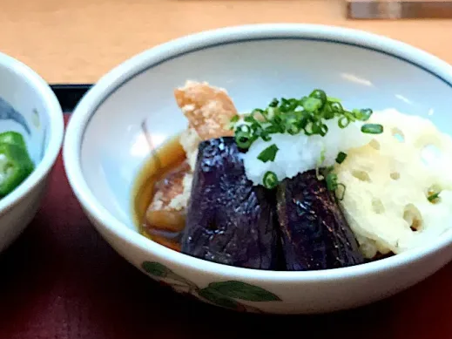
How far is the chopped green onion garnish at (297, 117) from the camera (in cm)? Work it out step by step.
Edge pixels: (232, 132), (371, 110)
Physical size ≈ 4.1 cm
Size in pixels = √((371 - 232)² + (132 - 110)²) = 141 px
Focal length ≈ 990 px
Distance from the camera = focal length × physical size / size in pixels = 990 × 4.1 / 141 = 28.8 cm
